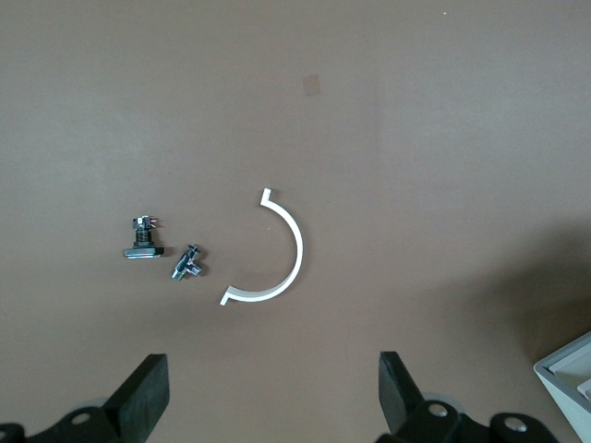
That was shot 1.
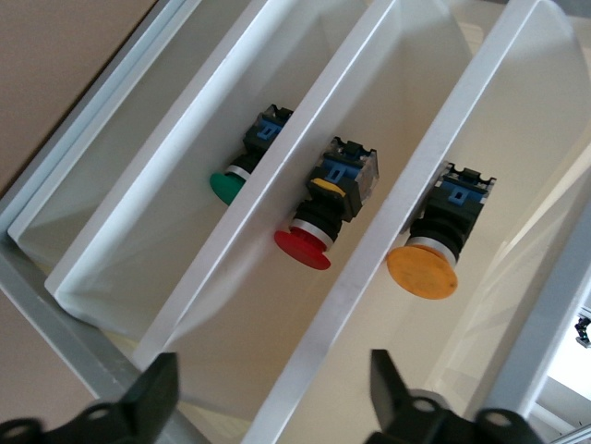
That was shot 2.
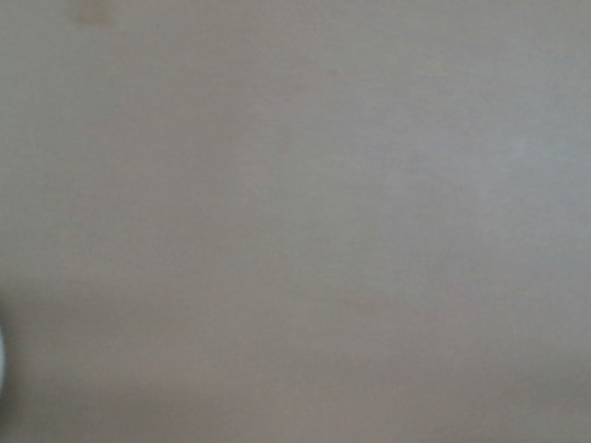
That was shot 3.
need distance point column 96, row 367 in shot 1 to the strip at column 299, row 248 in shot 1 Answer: 403 mm
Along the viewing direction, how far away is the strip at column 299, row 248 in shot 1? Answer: Looks like 554 mm.
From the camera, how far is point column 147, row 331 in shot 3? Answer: Maybe 439 mm.
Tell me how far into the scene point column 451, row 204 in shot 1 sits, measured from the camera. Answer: It's about 550 mm away.
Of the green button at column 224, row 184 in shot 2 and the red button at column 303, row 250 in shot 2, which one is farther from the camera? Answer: the green button
